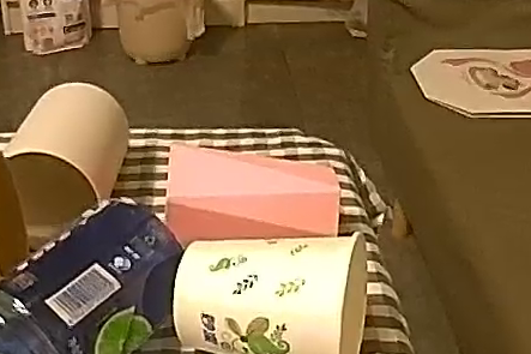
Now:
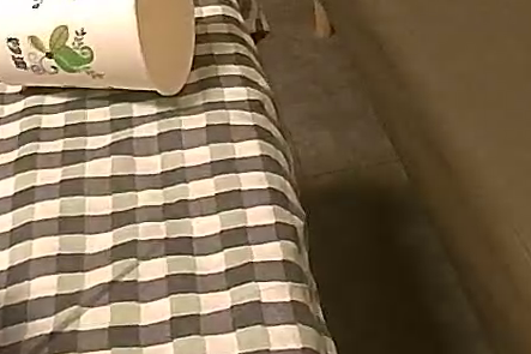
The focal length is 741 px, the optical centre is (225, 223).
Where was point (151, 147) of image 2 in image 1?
out of view
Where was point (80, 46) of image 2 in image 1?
[278, 339]
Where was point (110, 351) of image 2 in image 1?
out of view
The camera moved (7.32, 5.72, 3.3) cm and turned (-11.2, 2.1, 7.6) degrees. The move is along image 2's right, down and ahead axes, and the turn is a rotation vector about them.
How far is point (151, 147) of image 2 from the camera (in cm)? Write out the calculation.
Same point in image 1: out of view, so can't triangulate
Depth ≈ 30.0 cm
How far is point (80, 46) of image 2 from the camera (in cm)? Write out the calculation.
Same point in image 1: (278, 339)
Lens distortion: too large to triangulate
Depth ≈ 29.3 cm
